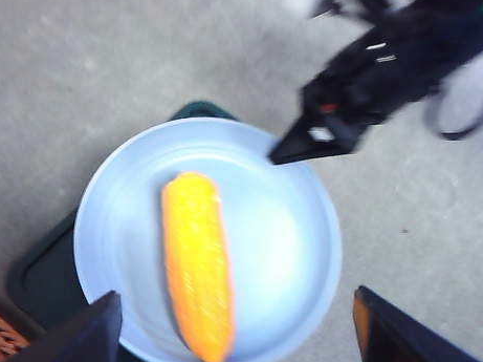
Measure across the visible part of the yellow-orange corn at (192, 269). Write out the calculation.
Actual size ≈ 4.6 cm
Opposite edges: (166, 273), (229, 265)
Size in pixels = √((229 - 166)² + (273 - 265)²) = 64 px
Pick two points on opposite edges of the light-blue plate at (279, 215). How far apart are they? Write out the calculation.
Actual size ≈ 20.1 cm
Opposite edges: (127, 142), (290, 352)
Size in pixels = √((290 - 127)² + (352 - 142)²) = 266 px
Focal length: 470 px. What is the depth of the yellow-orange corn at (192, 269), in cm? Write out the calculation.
Depth = focal length × actual size / size in pixels = 470 × 4.6 / 64 = 33.8 cm
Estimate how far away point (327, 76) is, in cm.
33.8
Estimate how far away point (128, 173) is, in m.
0.385
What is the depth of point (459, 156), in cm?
53.1
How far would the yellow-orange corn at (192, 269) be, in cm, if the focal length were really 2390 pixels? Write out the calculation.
Depth = focal length × actual size / size in pixels = 2390 × 4.6 / 64 = 171.8 cm
